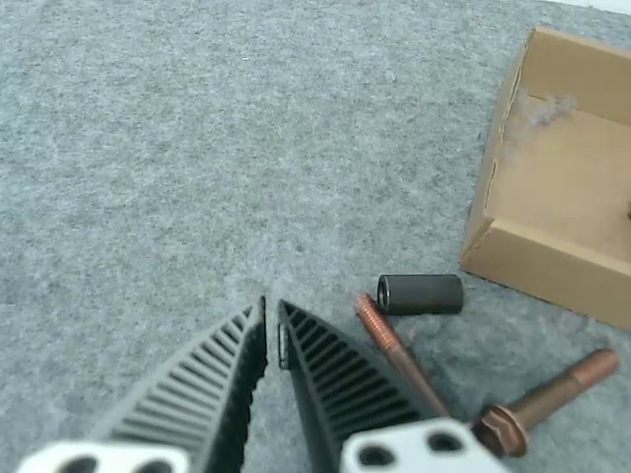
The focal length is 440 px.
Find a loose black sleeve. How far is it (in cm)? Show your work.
Position in the image: (421, 293)
Opposite edges: (376, 296), (463, 293)
Span in the image = sqrt((463 - 376)^2 + (296 - 293)^2) = 87 px
Actual span: about 3.6 cm
Depth = focal length * actual span / span in the image = 440 * 3.6 / 87 = 18.2 cm
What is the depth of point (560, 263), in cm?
18.3
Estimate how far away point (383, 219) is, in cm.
22.3
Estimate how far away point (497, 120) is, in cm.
24.4
